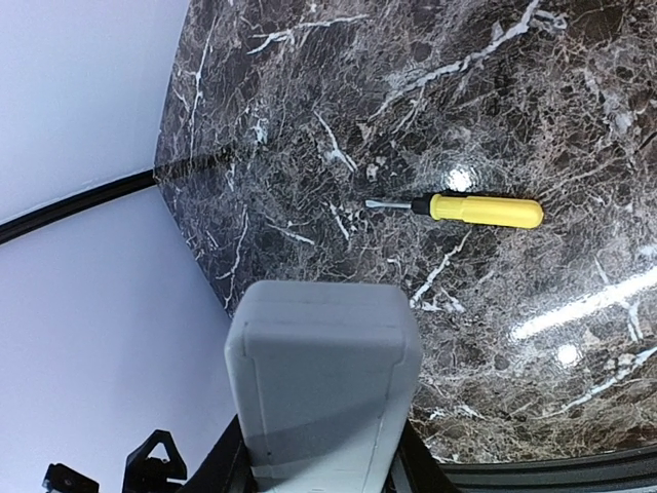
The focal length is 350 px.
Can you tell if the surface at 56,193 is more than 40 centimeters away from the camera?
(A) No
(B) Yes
(B)
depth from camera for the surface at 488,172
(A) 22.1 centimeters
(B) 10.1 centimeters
(A)
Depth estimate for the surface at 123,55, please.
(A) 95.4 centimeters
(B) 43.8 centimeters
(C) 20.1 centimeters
(B)
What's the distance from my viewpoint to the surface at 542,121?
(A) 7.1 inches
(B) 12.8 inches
(A)
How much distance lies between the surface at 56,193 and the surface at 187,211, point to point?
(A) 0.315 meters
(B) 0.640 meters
(A)
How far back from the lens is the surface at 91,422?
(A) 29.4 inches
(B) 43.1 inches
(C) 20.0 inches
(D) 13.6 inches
(C)
